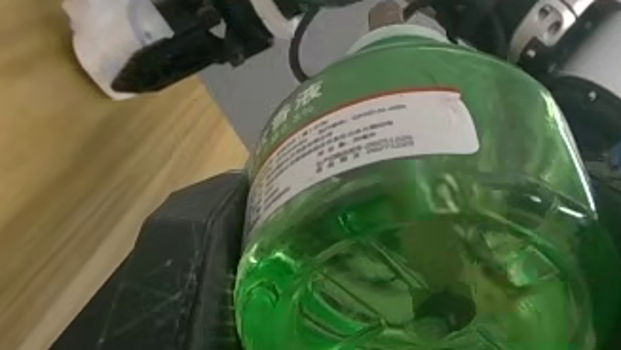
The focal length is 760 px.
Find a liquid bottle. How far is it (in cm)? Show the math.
Pixel: (428, 272)
Opposite edges: (236, 299), (583, 169)
Size in the image = sqrt((583 - 236)**2 + (299 - 169)**2) = 371 px
Physical size ~ 3.9 cm
Depth = focal length * physical size / size in the image = 760 * 3.9 / 371 = 8.0 cm
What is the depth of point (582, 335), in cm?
8.1
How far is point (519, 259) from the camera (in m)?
0.075
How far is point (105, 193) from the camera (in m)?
0.425
